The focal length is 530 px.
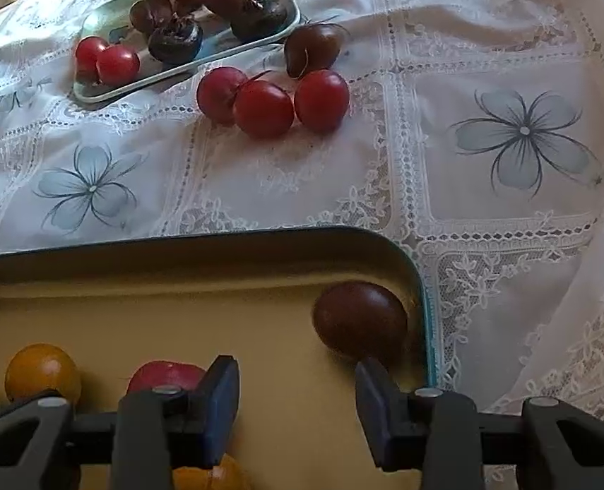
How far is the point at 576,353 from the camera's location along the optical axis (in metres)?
0.15

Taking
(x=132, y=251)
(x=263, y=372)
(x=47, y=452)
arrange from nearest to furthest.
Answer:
(x=47, y=452) < (x=263, y=372) < (x=132, y=251)

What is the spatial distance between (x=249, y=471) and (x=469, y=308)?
0.12m

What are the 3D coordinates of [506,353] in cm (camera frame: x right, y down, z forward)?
(8.7, 4.6, 20.9)

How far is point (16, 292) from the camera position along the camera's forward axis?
0.28 m

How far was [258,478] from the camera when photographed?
20.2cm

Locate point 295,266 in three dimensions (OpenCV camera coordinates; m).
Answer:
(-0.003, 0.010, 0.245)

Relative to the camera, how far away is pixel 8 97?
0.40m

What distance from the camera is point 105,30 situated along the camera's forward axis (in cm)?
43.2

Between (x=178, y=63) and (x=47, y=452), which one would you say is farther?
(x=178, y=63)

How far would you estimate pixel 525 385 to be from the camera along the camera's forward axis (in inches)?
6.32

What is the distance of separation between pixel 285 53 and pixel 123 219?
15.0 cm

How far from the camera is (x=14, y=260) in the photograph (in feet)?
0.86

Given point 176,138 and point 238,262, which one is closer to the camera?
point 238,262

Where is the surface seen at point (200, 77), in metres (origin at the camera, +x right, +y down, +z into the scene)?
(-0.071, -0.118, 0.353)

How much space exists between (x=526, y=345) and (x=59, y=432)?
0.19 metres

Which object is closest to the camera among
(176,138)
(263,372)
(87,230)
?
(263,372)

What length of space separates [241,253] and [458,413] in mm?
170

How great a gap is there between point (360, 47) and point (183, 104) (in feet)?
0.41

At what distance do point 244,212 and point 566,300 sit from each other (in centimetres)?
16.8

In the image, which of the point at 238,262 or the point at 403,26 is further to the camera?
the point at 403,26

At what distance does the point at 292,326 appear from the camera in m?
0.24

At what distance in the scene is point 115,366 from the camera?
0.799ft
